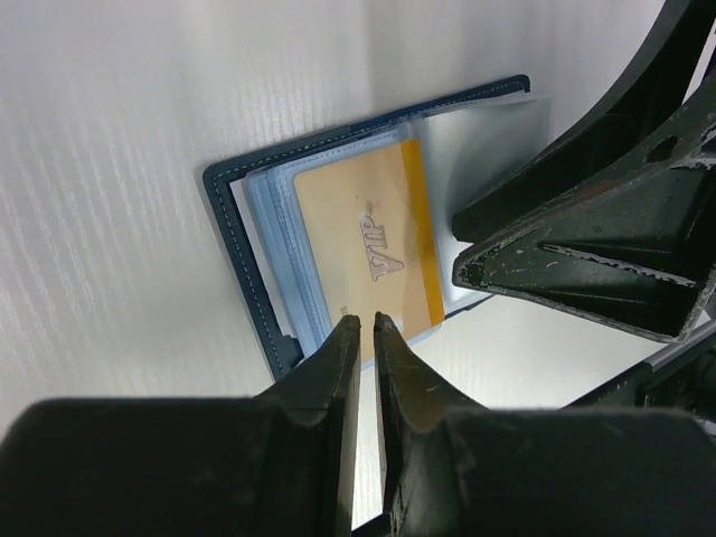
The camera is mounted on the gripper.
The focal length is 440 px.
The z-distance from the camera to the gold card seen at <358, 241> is 0.178 metres.
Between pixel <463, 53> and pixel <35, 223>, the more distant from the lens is pixel <463, 53>.
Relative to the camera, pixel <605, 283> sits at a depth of 0.156 metres.
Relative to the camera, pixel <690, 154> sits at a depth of 0.119 metres.
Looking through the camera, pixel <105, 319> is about 0.142 metres away.
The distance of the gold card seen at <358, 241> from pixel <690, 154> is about 0.111 metres.
